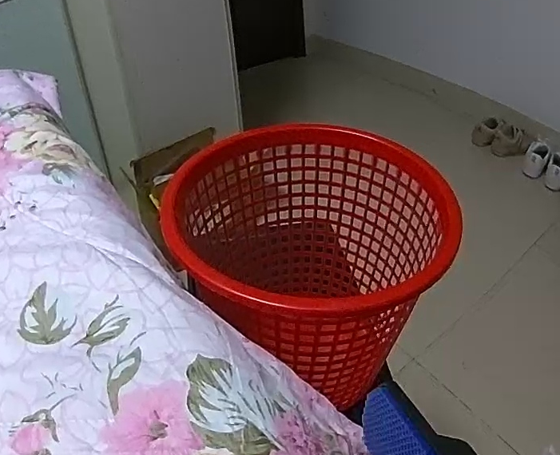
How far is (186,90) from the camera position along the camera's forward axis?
119.7 centimetres

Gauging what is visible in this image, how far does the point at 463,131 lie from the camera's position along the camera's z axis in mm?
1835

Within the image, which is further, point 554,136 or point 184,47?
point 554,136

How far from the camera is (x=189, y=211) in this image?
36.1cm

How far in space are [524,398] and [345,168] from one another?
31.92 inches

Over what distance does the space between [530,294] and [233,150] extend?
1061 mm

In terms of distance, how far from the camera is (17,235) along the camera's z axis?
27.7 centimetres

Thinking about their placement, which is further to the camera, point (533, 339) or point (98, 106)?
point (98, 106)

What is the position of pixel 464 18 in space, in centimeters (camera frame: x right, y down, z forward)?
(79.5, -84.3, 179.8)

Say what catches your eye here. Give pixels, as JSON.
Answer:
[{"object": "red plastic mesh basket", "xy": [311, 244]}]

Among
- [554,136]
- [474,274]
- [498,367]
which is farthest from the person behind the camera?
[554,136]

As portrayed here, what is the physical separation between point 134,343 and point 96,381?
0.028m

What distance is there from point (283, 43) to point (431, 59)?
79.7 cm

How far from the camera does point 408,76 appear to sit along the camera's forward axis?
2162 millimetres

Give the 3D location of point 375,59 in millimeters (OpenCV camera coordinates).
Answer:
(488, -805, 2270)

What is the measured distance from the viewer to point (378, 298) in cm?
26.6

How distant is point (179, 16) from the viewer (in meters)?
1.079

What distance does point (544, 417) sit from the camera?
2.920ft
